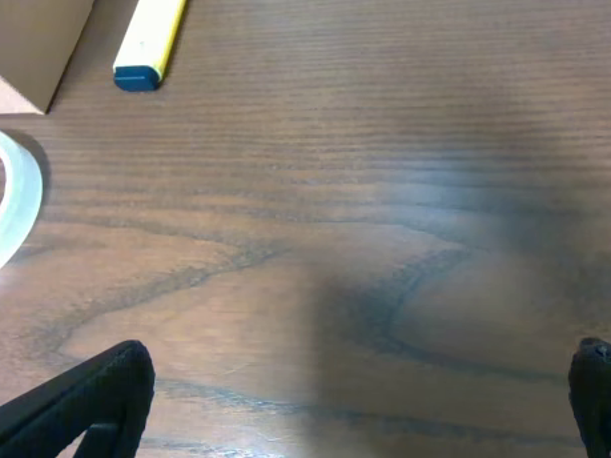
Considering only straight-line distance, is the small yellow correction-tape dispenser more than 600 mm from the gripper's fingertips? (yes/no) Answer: no
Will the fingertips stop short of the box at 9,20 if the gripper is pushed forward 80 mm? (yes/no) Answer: yes
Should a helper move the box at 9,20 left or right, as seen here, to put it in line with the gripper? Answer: right
